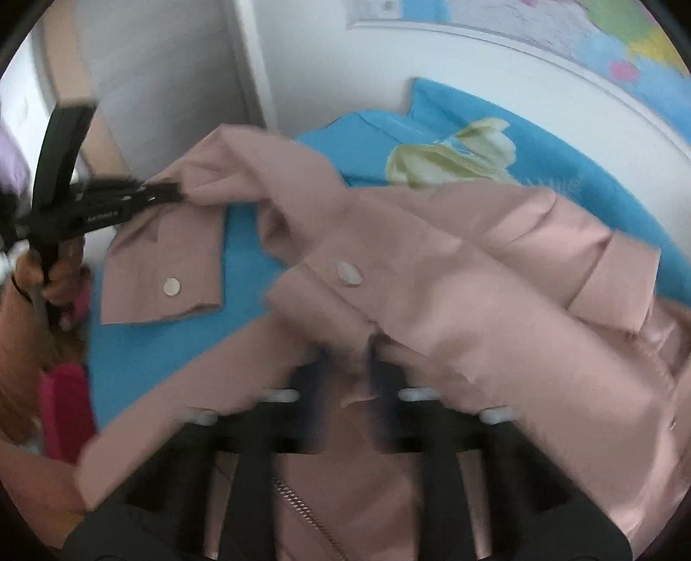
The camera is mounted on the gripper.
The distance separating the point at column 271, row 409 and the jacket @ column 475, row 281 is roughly 9.7 cm.
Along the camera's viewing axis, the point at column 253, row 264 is 20.9 cm out.
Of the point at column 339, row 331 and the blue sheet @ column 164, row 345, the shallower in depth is the point at column 339, row 331.
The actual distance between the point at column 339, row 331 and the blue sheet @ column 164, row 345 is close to 15.6 cm.
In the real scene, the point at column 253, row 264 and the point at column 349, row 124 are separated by 24.9 cm, point to point.
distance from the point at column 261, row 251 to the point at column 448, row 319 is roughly 16.1 cm
